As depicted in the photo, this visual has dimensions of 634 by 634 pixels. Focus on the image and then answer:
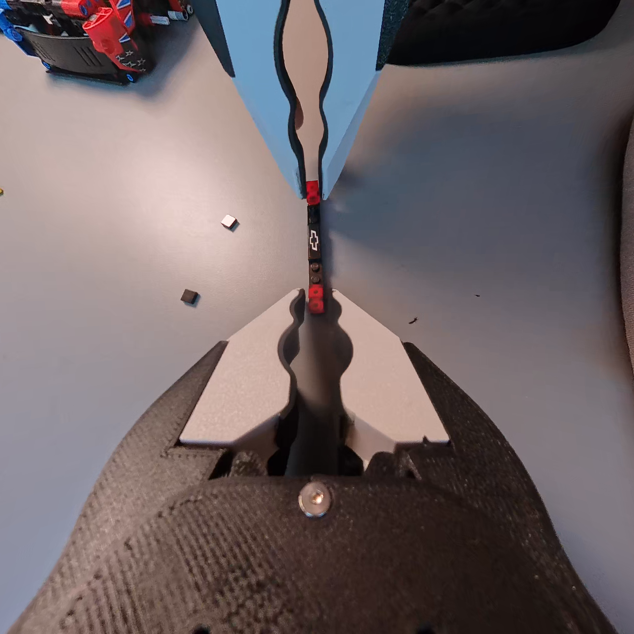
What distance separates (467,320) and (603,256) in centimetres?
8.3

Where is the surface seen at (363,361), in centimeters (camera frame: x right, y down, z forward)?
(1.5, 1.5, 8.7)

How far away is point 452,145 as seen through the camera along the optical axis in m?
0.177

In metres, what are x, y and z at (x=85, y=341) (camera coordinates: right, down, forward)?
(-0.144, 0.015, 0.165)

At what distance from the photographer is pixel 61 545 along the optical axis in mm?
133

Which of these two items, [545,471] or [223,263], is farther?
[223,263]

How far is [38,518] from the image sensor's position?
0.452ft

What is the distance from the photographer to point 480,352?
13.9 centimetres

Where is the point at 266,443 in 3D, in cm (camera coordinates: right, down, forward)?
(-1.3, 3.3, 6.9)

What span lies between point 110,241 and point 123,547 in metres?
0.202

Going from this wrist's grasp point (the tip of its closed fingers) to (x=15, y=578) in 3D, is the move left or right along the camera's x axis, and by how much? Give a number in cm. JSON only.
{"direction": "left", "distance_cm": 14.9}

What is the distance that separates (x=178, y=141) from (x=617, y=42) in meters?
0.324

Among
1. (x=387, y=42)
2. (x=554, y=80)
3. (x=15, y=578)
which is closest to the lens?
(x=387, y=42)

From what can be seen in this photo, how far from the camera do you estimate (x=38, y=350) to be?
16.7cm

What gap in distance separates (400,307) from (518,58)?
210 millimetres

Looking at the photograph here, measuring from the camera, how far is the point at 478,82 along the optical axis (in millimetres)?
190

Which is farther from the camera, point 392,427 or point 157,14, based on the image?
point 157,14

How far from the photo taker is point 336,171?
0.486 feet

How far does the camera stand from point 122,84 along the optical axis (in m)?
0.230

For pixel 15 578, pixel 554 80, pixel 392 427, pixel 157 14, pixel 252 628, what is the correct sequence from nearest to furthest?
pixel 252 628, pixel 392 427, pixel 15 578, pixel 554 80, pixel 157 14

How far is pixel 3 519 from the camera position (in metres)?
0.140

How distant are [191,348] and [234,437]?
4.24 inches

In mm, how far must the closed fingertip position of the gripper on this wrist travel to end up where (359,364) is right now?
74

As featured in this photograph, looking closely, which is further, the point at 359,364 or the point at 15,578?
the point at 15,578

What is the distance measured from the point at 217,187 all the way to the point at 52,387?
0.536ft

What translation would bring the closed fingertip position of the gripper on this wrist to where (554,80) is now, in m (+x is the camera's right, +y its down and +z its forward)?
(0.164, -0.149, 0.030)

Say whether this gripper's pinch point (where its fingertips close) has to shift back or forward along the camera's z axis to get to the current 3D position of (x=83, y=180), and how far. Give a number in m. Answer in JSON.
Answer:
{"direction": "forward", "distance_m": 0.053}
